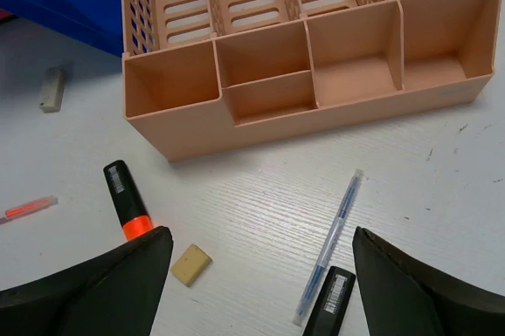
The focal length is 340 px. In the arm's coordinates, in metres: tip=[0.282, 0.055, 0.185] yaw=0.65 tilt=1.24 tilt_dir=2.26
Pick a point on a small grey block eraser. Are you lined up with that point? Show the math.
Small grey block eraser: at (53, 79)
Where the gripper would land if it went straight down: (290, 281)
Offset right in the image ≈ -0.278 m
Offset up in the image ≈ 0.234 m
Image right, in the arm's axes = (cos(yaw), sin(yaw)) = (cos(0.65), sin(0.65)) = (0.796, 0.605)
Image up, in the arm's axes = (-sin(yaw), cos(yaw)) = (-0.605, 0.796)
Move = offset right × image right + offset up × image up = -0.278 × (0.796, 0.605) + 0.234 × (-0.605, 0.796) = (-0.363, 0.018) m
Target = tip + move = (0.282, 0.055) + (-0.363, 0.018) = (-0.081, 0.073) m
Length of the move = √((-0.363)² + 0.018²) = 0.363 m
Lined up (within 0.02 m)? 0.363 ≥ 0.02, so no
